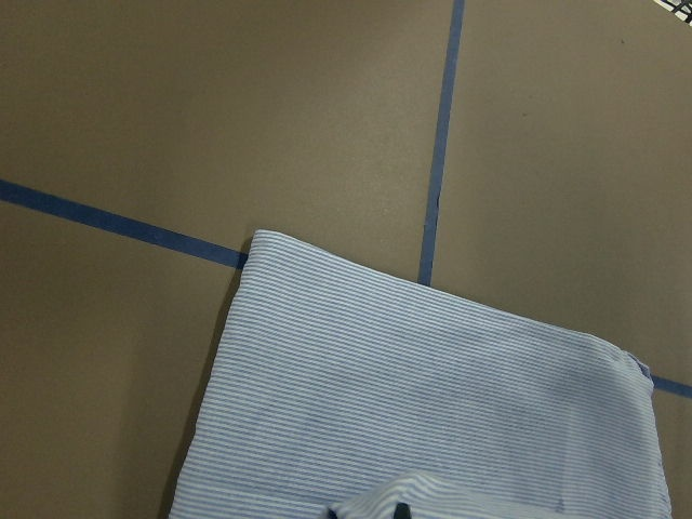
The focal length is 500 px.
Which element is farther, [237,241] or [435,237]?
[435,237]

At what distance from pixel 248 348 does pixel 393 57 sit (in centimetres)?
23.1

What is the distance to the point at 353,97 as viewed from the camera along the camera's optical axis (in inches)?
13.32

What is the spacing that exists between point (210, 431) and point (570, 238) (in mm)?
297

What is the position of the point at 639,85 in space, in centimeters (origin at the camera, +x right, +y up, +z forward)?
(27.8, 16.8, 47.6)

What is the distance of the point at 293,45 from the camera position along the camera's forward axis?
1.082 ft

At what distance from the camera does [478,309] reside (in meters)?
0.328

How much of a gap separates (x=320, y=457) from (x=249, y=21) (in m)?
0.268

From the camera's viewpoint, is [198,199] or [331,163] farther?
[331,163]

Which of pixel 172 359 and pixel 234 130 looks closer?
pixel 172 359

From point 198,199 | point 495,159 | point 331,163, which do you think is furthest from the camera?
point 495,159

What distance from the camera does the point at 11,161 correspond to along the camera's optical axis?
0.248 m

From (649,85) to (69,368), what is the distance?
1.759 feet

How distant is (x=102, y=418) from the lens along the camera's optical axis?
23.7 cm

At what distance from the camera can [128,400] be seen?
243mm

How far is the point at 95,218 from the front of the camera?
0.257 m

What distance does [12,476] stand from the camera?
0.218 metres

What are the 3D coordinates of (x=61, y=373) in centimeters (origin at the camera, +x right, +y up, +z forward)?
(-13.4, -5.2, 23.5)

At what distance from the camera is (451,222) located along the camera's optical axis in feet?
1.137

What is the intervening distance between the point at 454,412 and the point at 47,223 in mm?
249

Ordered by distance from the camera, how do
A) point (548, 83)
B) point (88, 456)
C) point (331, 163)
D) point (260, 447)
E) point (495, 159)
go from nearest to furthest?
point (88, 456) < point (260, 447) < point (331, 163) < point (495, 159) < point (548, 83)

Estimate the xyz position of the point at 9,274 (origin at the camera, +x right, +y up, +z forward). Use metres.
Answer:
(-0.159, -0.005, 0.236)

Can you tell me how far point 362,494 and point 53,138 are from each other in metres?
0.244
